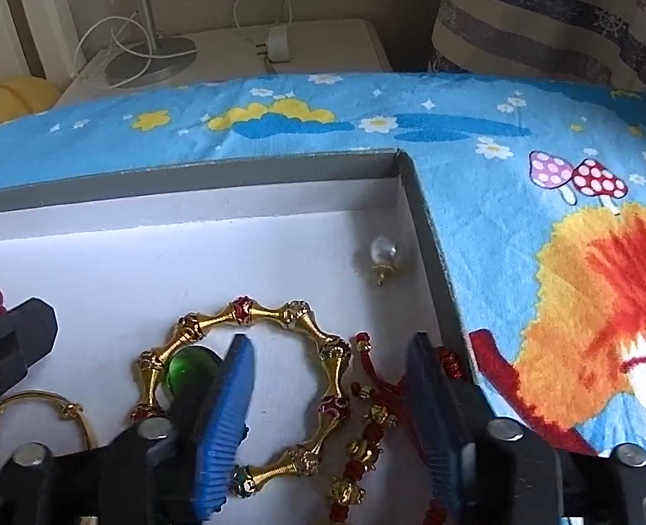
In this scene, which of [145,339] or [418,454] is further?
[145,339]

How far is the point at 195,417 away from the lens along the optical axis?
8.5 cm

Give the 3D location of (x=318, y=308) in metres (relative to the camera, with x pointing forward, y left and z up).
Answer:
(0.157, 0.002, -0.017)

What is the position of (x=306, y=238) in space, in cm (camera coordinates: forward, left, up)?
(17.6, 0.7, 1.0)

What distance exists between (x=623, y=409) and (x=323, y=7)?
2.379 feet

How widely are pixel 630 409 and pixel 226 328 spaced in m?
0.15

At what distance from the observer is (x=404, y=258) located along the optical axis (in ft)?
0.53

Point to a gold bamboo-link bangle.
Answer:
(256,313)

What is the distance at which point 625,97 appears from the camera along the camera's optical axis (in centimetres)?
25.9

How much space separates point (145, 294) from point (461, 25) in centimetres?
43.9

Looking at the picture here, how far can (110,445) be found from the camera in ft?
0.23

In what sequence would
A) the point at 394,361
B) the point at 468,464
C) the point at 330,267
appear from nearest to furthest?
1. the point at 468,464
2. the point at 394,361
3. the point at 330,267

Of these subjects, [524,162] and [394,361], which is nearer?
[394,361]

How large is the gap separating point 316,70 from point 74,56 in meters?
0.47

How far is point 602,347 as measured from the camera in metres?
0.14

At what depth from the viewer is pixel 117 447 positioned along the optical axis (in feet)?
0.23

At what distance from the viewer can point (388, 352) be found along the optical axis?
0.472 feet

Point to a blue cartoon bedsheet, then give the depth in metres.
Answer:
(539, 170), 0.203 metres

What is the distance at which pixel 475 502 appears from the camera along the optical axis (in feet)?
0.22
